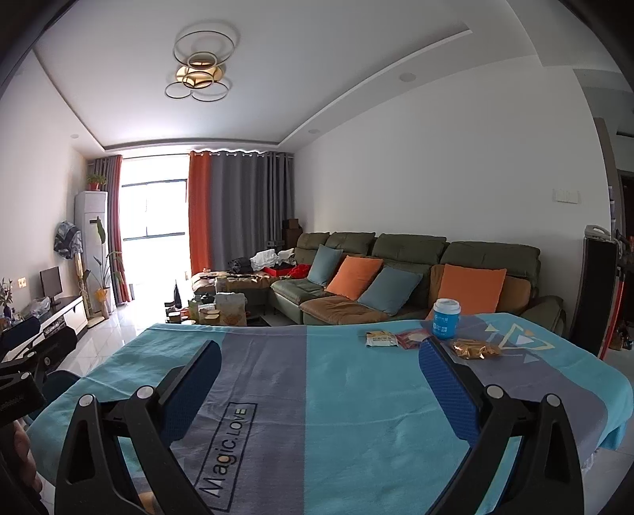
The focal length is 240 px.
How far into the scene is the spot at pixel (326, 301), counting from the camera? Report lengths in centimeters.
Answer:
The spot at pixel (326, 301) sits about 188.7 centimeters away.
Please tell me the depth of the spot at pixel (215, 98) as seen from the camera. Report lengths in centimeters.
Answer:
I'd say 191.4 centimeters.
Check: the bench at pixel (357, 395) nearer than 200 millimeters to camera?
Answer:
no
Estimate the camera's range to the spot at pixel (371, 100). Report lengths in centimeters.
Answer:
It's about 208.5 centimeters away.
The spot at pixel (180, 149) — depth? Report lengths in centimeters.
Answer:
About 296.7 centimeters from the camera.
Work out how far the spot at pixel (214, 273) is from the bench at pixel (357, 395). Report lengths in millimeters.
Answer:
My estimate is 3121 millimeters.
